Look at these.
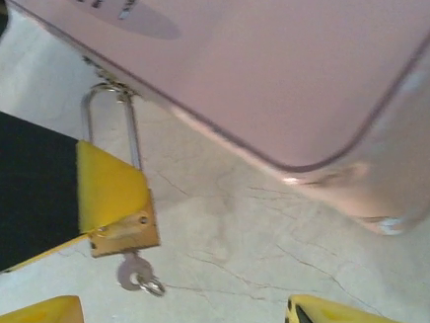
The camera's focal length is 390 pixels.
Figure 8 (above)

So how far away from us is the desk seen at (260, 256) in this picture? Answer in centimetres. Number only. 18.2
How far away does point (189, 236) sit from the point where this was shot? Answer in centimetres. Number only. 20.7
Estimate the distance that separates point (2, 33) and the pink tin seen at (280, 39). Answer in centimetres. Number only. 14.0
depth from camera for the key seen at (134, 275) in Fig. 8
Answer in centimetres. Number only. 17.0
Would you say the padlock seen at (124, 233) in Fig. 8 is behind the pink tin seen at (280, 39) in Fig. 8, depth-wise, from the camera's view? Yes.
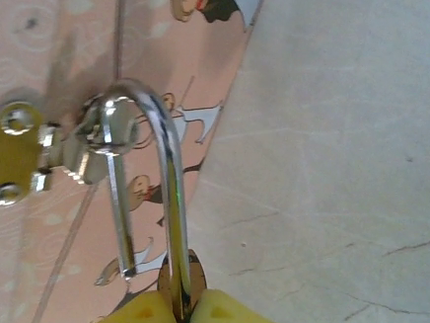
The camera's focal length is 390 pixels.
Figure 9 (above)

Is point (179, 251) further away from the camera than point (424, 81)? No.
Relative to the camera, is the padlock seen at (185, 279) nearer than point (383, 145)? Yes.
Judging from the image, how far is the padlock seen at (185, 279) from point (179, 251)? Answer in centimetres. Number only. 0.7
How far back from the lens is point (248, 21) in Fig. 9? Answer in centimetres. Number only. 11.7
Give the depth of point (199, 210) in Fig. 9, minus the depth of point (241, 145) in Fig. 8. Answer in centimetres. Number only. 4.0
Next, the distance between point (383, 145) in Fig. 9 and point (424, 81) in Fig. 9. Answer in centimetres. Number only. 1.8
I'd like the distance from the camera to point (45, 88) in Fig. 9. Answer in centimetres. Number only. 6.7
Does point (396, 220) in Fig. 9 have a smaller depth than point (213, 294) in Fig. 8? Yes.
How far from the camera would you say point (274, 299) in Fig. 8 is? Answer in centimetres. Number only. 17.3
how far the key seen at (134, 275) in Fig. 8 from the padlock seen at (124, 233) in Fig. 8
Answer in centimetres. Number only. 2.2
